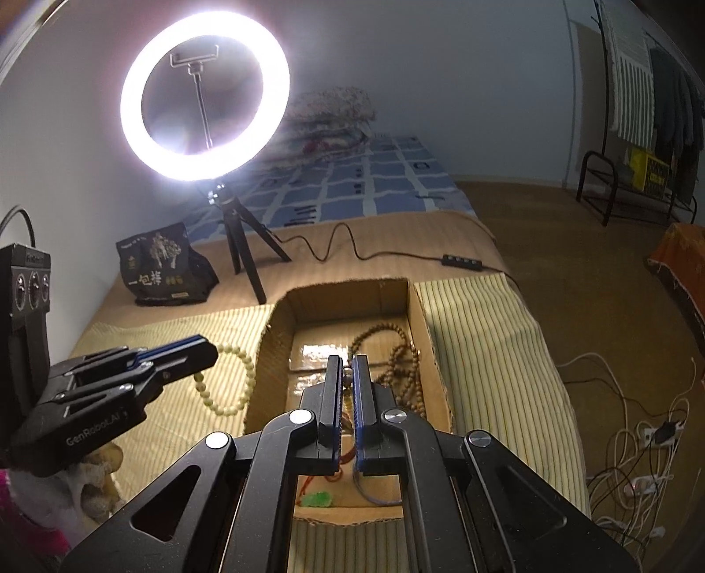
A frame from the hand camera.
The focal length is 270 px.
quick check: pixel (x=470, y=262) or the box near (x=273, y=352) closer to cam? the box near (x=273, y=352)
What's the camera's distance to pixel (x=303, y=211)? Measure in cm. 70.7 cm
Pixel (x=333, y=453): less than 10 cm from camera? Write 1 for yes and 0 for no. 1
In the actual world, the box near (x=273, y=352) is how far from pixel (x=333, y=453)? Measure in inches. 9.8 in
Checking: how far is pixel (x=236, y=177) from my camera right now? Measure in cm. 109.4 cm
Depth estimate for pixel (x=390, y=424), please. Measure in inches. 2.9 in
